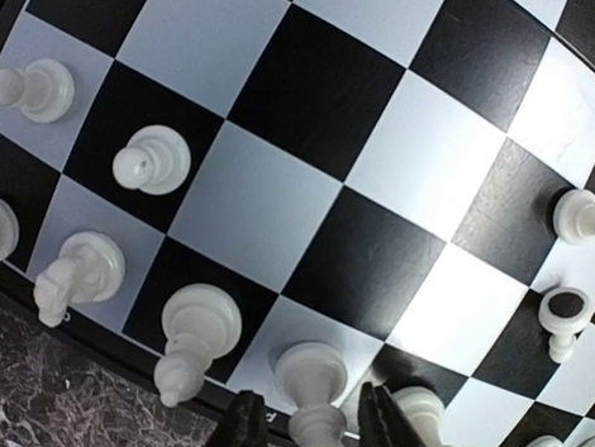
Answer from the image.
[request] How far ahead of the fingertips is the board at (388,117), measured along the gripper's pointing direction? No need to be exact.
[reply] Close to 4 cm.
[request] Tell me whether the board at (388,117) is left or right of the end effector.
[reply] My answer: right.
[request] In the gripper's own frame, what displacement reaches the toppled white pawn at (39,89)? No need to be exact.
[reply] It's 6 cm left, 7 cm up and 2 cm forward in the gripper's frame.
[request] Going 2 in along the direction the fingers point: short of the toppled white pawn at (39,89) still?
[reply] No.
